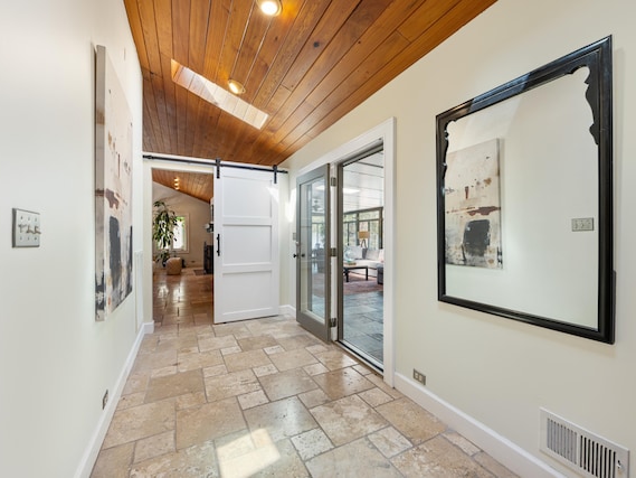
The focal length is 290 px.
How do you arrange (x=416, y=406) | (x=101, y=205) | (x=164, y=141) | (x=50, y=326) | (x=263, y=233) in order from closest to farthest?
(x=50, y=326), (x=101, y=205), (x=416, y=406), (x=263, y=233), (x=164, y=141)

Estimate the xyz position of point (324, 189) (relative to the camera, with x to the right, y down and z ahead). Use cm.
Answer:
(9, -55, 326)

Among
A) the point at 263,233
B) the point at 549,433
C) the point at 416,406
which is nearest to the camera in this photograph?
the point at 549,433

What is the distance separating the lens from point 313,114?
2.97m

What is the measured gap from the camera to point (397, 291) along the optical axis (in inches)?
87.9

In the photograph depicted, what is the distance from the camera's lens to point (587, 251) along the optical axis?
3.82 ft

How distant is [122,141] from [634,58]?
2748 mm

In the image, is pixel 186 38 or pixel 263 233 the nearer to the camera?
pixel 186 38

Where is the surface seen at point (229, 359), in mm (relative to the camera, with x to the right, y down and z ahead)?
(-836, 1159, 2835)

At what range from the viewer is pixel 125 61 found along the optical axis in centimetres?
225

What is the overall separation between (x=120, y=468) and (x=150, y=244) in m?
2.74

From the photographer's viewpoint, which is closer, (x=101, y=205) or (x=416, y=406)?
(x=101, y=205)

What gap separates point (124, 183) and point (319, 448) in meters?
2.18

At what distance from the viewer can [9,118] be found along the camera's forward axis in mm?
833

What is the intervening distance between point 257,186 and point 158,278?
229 inches

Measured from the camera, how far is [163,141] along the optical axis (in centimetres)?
498

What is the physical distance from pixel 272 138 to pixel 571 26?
306 cm

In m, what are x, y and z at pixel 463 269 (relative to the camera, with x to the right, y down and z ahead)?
(0.87, 0.18, 1.69)

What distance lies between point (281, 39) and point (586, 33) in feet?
5.59

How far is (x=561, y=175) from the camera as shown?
4.08 ft

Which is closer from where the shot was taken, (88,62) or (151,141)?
(88,62)

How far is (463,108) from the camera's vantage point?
1.67m

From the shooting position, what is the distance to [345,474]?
145cm
